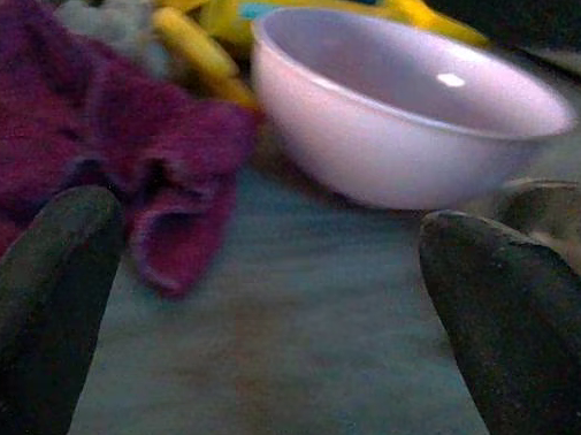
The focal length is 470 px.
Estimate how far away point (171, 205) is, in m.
0.16
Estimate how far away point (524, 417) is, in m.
0.07
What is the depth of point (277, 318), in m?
0.16
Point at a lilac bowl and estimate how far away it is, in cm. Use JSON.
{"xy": [403, 116], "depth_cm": 15.8}
